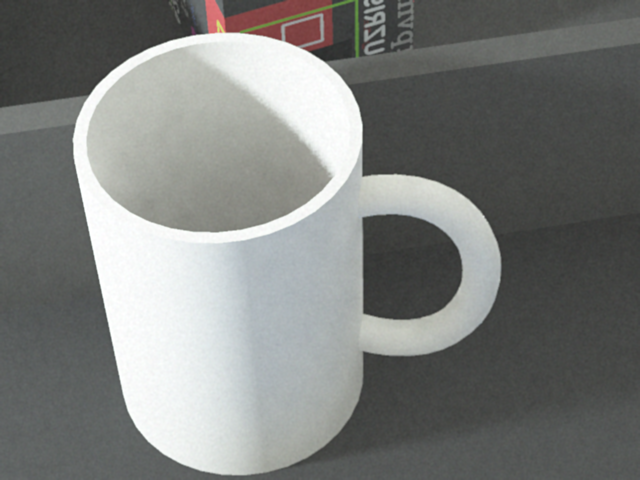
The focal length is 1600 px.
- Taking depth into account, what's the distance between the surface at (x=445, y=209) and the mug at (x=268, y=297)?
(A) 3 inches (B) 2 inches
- (B)
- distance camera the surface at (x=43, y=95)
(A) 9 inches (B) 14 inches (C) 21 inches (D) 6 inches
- (C)
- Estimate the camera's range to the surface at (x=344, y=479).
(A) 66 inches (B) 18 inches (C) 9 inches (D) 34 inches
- (B)
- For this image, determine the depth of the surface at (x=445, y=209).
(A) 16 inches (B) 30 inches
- (A)
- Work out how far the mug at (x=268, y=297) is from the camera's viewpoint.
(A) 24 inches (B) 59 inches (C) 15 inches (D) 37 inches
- (C)
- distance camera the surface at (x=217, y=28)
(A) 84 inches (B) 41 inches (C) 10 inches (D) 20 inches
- (D)
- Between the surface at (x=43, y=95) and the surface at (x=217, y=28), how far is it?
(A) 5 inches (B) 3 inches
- (B)
